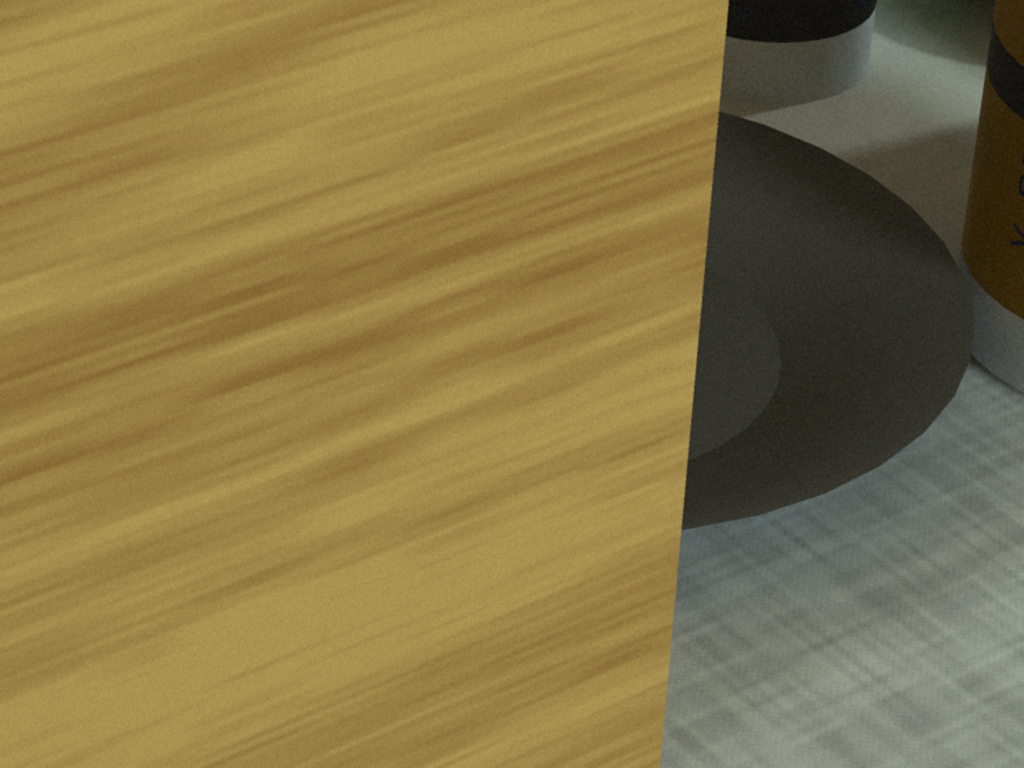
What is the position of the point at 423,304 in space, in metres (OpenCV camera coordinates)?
(-0.010, -0.009, 0.346)

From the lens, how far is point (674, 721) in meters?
0.515

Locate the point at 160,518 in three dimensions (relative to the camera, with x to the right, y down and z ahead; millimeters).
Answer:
(-37, 14, 337)

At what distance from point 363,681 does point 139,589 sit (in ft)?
0.128

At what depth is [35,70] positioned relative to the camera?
0.299 m

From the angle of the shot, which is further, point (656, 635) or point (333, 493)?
point (656, 635)

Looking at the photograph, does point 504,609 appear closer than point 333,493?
No

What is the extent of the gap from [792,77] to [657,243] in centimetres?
32.8

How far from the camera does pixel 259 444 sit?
0.340 metres

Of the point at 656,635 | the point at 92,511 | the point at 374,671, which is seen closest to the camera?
the point at 92,511

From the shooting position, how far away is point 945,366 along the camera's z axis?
574mm

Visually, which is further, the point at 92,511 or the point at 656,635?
the point at 656,635

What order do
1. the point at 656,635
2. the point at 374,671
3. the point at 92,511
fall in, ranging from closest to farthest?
the point at 92,511 → the point at 374,671 → the point at 656,635

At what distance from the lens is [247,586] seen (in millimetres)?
350

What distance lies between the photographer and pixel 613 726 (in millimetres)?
402

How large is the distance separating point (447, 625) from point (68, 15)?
103 millimetres

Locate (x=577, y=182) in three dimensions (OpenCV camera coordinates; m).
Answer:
(0.007, -0.022, 0.351)

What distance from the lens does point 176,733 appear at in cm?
35.4

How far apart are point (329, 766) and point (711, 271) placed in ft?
0.870

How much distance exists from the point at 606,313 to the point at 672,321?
0.036 ft

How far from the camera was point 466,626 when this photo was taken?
1.232ft

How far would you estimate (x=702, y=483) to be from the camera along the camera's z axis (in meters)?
0.549

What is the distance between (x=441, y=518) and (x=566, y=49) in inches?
2.27
